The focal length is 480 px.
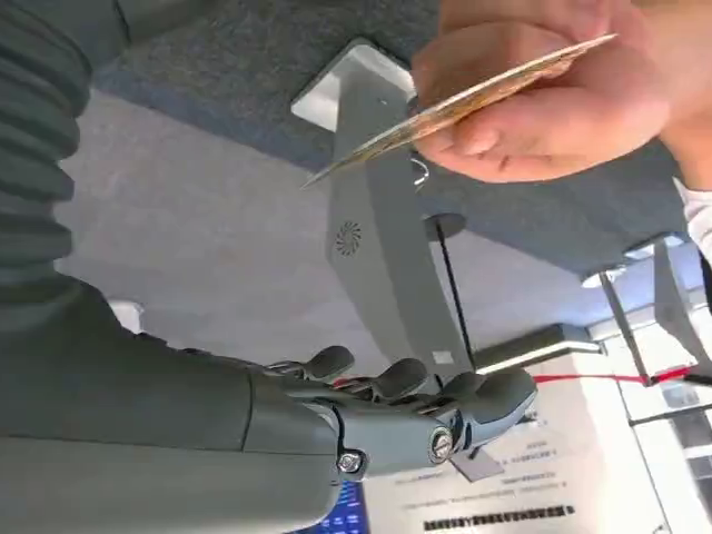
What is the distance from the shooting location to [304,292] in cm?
285.1

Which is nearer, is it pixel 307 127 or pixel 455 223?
pixel 307 127

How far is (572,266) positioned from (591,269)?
27.4 cm

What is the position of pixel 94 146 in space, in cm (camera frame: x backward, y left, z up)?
(-149.4, 77.9, 36.1)

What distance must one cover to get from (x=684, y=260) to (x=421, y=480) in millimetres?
3610

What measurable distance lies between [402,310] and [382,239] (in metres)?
0.18

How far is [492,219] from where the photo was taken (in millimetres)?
2415

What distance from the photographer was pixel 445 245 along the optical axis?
2.60 m

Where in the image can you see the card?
(455,106)

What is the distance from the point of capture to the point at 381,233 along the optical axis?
3.784ft

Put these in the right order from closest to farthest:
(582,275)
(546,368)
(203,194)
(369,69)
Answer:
(369,69) < (203,194) < (582,275) < (546,368)

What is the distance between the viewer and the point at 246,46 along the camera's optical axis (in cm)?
124.9

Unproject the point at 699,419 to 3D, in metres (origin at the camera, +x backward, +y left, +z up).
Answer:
(-4.567, -3.469, -1.551)

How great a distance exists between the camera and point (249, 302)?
2.85 m

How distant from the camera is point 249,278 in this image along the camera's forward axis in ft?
8.44

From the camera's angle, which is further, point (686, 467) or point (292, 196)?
point (686, 467)

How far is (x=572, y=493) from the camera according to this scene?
4.47m

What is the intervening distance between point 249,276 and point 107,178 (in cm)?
99.4
